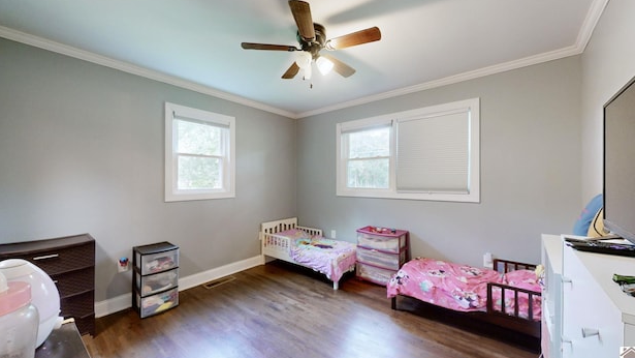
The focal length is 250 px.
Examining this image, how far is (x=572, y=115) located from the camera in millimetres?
2389

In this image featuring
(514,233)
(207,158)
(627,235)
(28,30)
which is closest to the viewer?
(627,235)

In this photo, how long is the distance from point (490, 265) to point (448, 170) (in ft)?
3.73

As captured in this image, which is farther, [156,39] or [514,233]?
[514,233]

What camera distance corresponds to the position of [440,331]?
87.4 inches

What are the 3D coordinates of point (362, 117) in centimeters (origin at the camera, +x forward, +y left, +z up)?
(372, -68, 93)

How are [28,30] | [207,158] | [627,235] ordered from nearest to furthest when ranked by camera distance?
[627,235], [28,30], [207,158]

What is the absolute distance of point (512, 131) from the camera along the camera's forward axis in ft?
8.76

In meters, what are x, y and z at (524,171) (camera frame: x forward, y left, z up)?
(2.62, -2.15, 0.08)

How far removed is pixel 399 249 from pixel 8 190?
12.5 feet

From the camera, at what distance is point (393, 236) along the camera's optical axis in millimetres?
3075

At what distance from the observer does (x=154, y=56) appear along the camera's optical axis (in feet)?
7.90

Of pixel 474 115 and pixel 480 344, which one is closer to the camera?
pixel 480 344

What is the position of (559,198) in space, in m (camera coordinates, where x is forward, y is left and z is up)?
(2.46, -2.36, -0.19)

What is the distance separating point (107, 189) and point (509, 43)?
4.11 m

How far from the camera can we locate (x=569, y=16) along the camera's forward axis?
1889 millimetres

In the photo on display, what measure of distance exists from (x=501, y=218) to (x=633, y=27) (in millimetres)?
1861

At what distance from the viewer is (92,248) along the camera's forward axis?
210 centimetres

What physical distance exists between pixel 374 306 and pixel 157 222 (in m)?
2.63

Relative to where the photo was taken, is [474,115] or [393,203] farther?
[393,203]

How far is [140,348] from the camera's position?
1969 mm

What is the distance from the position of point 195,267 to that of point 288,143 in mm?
2457

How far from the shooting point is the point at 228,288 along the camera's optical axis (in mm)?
3071
